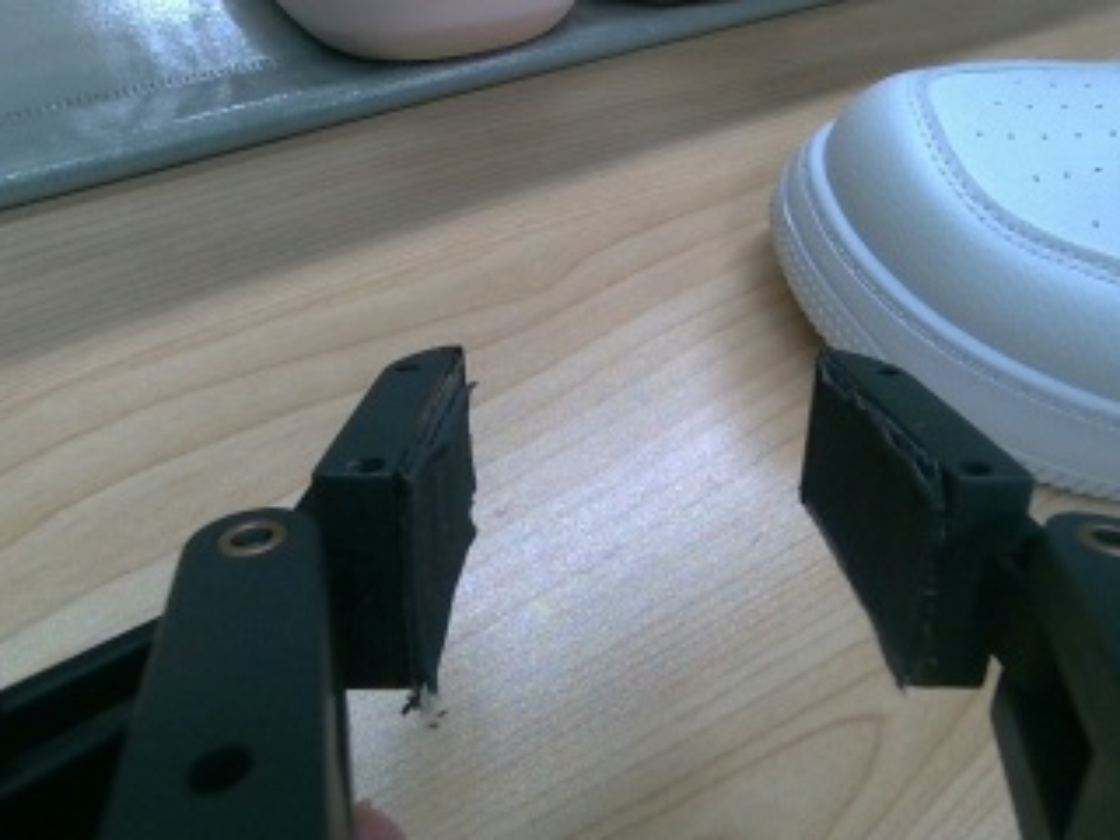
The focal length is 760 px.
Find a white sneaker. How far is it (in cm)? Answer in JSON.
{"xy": [1051, 222], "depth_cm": 15.4}
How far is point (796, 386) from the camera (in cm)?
18.8
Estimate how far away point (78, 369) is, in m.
0.158
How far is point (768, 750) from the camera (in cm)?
14.1
